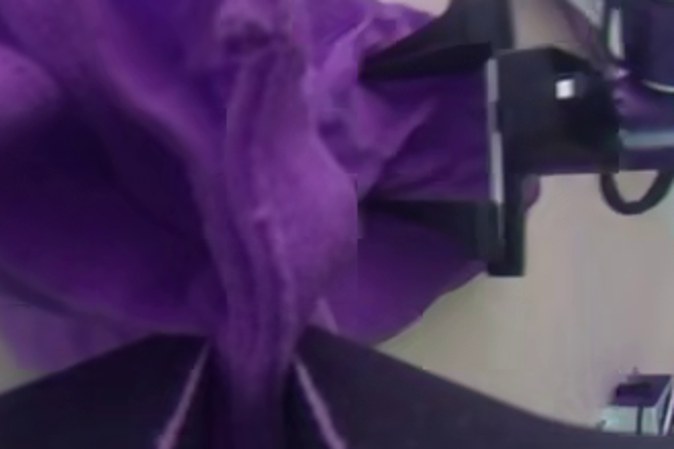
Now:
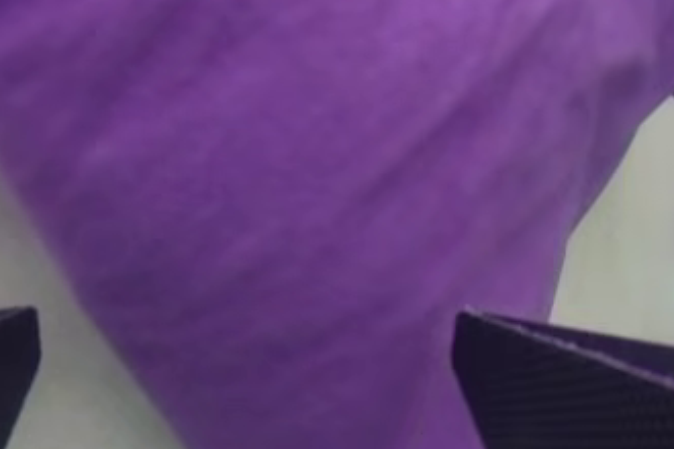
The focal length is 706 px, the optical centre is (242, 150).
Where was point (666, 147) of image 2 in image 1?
[559, 304]
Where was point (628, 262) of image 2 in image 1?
[510, 374]
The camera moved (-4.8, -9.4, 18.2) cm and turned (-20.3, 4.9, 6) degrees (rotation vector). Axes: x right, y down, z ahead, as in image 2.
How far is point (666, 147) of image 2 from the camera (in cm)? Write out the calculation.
In image 1: (559, 304)
Lens distortion: too large to triangulate
Depth ≈ 39.2 cm
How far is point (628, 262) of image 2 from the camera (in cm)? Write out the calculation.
In image 1: (510, 374)
Lens distortion: too large to triangulate
Depth ≈ 34.8 cm
